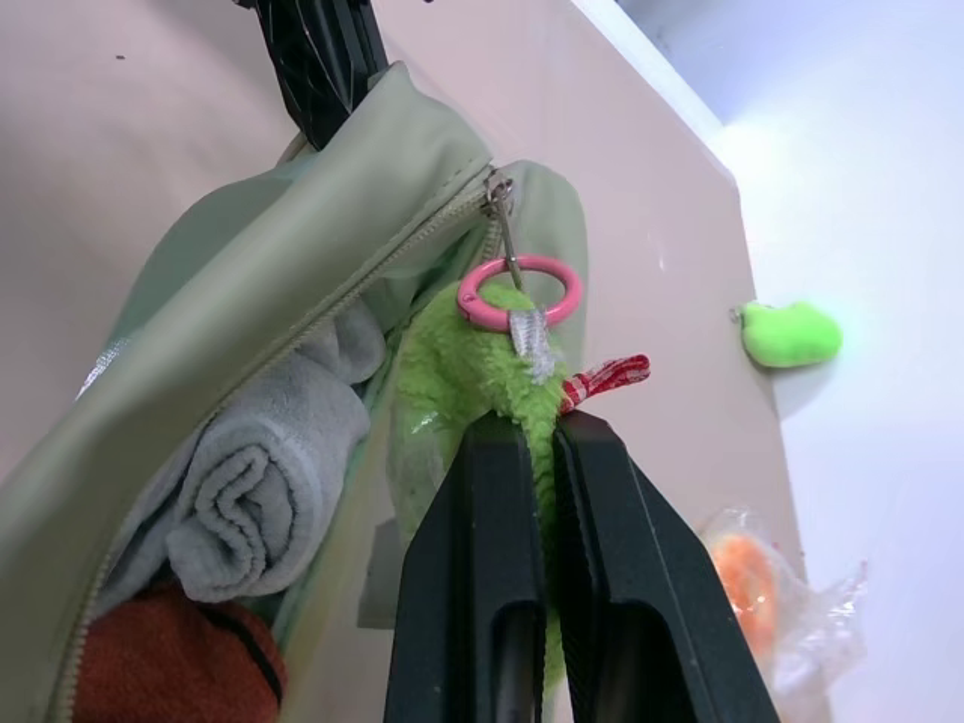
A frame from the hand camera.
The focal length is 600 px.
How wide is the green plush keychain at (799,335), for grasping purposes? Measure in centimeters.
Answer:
6.4
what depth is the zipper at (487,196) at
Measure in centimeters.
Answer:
10.9
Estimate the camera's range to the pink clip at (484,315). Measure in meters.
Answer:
0.095
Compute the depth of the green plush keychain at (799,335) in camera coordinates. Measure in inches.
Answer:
24.0
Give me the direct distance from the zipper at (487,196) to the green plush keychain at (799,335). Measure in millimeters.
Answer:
601
